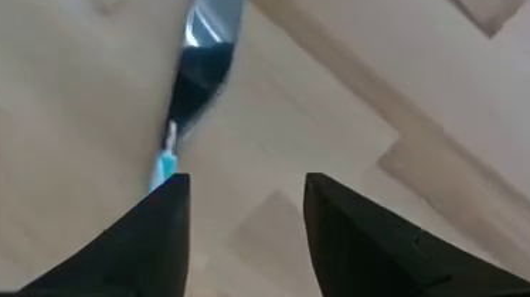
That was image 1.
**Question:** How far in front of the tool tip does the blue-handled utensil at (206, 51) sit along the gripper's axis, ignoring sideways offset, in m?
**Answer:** Roughly 0.066 m.

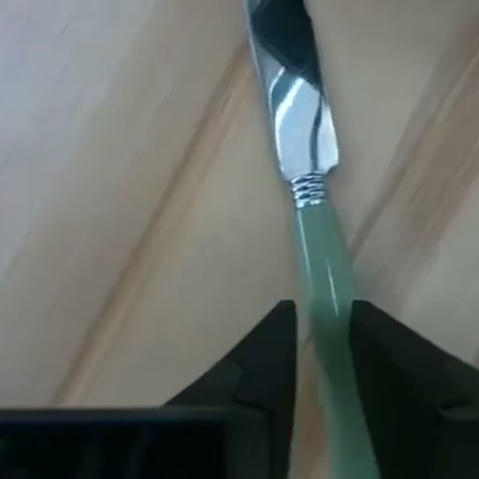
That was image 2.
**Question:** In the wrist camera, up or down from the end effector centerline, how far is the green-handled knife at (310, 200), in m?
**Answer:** 0.025 m up in the wrist view.

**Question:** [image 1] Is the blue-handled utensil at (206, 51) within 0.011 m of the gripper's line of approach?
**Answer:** No

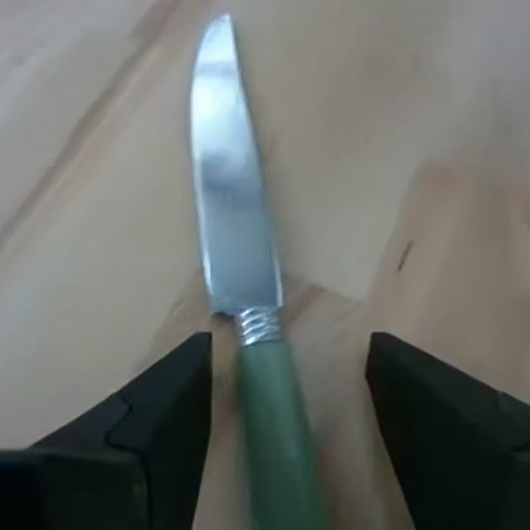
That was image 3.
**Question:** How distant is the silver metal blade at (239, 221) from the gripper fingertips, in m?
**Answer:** My estimate: 0.038 m.

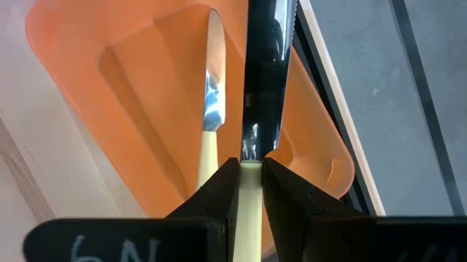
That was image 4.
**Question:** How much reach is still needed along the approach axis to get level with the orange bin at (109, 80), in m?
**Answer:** Close to 0.094 m.

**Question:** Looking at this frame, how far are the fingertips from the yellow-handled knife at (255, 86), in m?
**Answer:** 0.038 m away.

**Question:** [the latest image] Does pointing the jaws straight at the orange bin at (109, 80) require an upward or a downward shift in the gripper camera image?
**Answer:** Shift up, then it points at the orange bin at (109, 80).

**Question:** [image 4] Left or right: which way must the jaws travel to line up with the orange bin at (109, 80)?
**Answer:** That's left.

